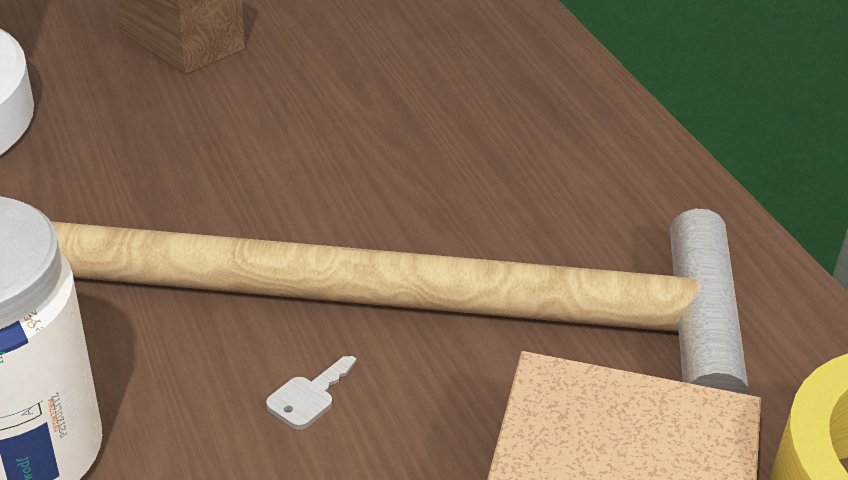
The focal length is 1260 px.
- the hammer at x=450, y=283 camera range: 0.561 m
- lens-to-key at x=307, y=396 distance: 0.531 m
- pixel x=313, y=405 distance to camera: 0.527 m
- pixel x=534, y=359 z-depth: 0.514 m
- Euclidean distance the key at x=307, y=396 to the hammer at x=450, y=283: 0.083 m
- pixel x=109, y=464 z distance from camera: 0.503 m
